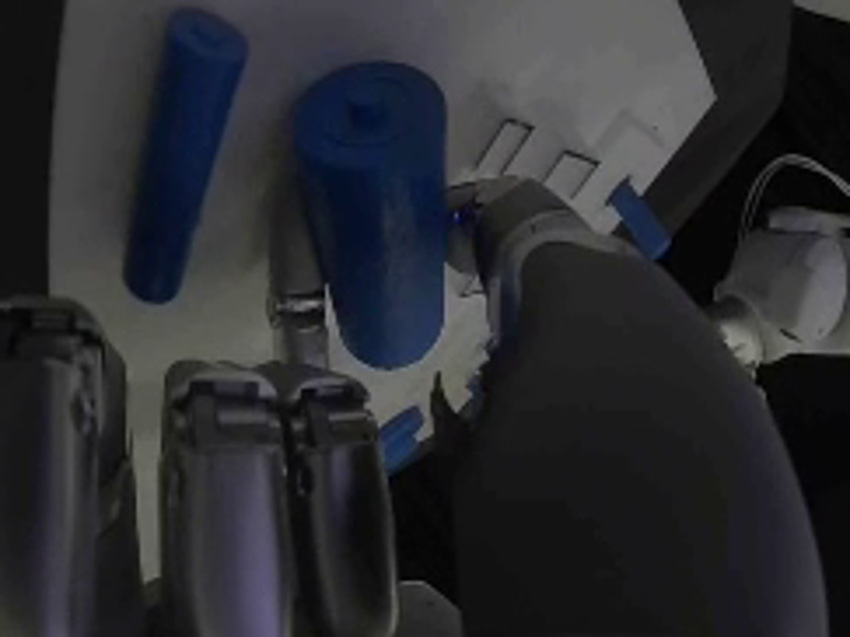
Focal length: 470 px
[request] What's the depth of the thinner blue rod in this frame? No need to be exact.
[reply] Somewhere near 79 mm.
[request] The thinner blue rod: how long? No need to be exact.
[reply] I make the thinner blue rod about 51 mm.
